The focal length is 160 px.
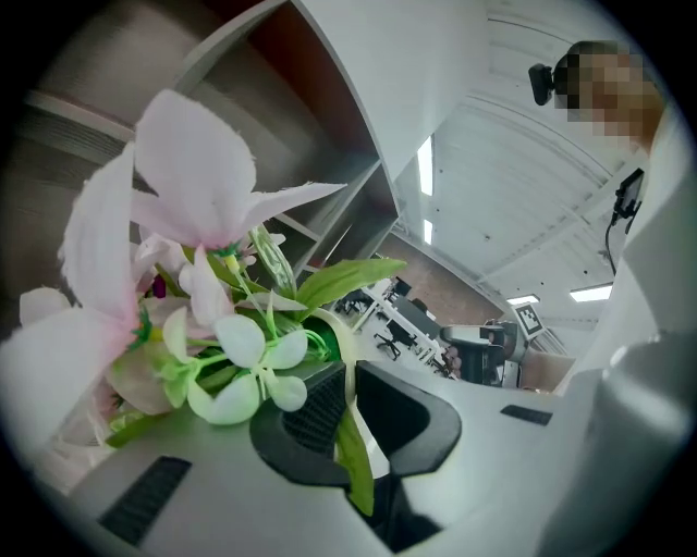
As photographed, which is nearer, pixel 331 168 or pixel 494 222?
pixel 331 168

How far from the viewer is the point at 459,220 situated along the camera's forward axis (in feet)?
9.133

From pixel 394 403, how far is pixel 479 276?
5.350 m

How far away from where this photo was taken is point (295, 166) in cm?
31.0

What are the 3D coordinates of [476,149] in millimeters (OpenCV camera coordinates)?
(1482, -1512, 1304)

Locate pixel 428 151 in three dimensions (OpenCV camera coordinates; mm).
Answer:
(877, -1402, 1416)

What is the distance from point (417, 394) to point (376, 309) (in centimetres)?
297.9

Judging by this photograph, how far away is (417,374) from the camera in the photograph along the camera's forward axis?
8.1 cm

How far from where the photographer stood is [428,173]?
68.26 inches

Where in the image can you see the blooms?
(196, 208)

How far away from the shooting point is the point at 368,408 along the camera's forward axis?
0.279 ft

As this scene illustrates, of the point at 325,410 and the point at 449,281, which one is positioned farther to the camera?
the point at 449,281

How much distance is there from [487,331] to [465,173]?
2.598 meters

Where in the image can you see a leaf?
[355,474]

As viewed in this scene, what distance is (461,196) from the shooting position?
7.217 feet

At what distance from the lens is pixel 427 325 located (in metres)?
2.150

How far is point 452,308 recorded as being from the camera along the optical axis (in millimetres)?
4309

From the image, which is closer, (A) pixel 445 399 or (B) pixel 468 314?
(A) pixel 445 399

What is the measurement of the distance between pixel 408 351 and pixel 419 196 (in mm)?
3343
